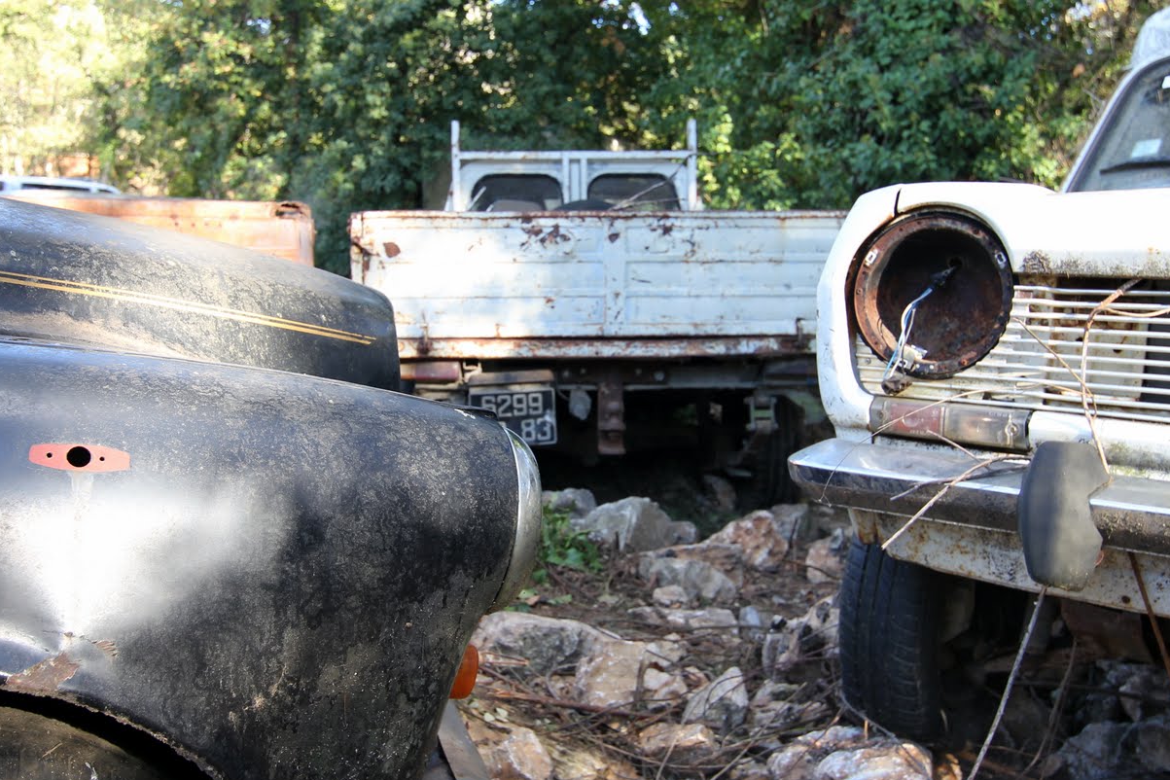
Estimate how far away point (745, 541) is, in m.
5.500
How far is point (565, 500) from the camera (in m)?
6.203
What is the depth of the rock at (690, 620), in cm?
430.9
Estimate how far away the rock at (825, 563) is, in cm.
505.9
